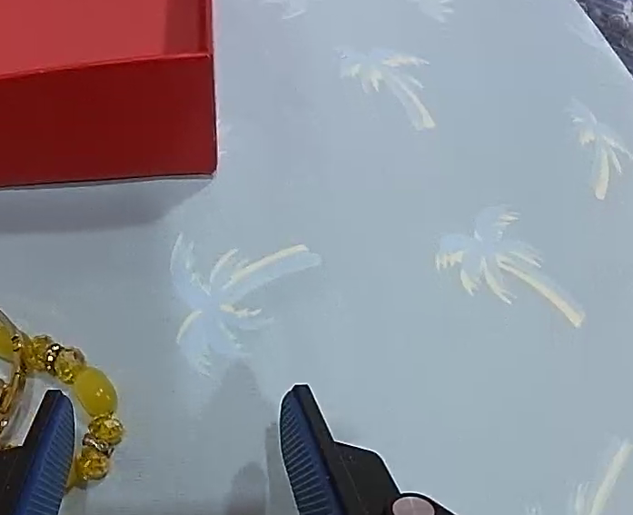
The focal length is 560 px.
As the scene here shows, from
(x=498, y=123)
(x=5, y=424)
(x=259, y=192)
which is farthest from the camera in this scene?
(x=498, y=123)

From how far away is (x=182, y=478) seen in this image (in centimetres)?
13.3

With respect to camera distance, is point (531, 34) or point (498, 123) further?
point (531, 34)

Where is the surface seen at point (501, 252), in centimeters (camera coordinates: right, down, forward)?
(6.4, -0.2, 18.5)

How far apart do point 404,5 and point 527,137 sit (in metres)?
0.098

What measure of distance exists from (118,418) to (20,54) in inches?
6.99

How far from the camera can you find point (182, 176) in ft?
0.610

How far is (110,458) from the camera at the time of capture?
0.132 meters

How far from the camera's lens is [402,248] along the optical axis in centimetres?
18.1

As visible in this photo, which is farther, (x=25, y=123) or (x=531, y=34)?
(x=531, y=34)

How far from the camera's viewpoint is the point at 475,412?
15.3 cm

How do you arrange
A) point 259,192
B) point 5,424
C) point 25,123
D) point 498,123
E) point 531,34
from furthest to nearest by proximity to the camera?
point 531,34, point 498,123, point 259,192, point 25,123, point 5,424

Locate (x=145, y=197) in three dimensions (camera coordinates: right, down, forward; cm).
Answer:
(-5.6, -2.0, 18.0)

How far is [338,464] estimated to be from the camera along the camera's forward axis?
0.306ft

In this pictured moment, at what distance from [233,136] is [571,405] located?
0.480 feet

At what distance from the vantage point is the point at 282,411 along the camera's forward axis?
0.409ft

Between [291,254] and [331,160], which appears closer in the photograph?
[291,254]

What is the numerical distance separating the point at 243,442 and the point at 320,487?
5.2 centimetres

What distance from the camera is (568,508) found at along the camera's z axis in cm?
14.0

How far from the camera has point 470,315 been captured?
6.70 inches

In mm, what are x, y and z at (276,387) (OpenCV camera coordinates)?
(-10, 35, 150)

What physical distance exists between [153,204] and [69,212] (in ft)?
0.093

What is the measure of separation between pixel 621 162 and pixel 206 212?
0.595 feet
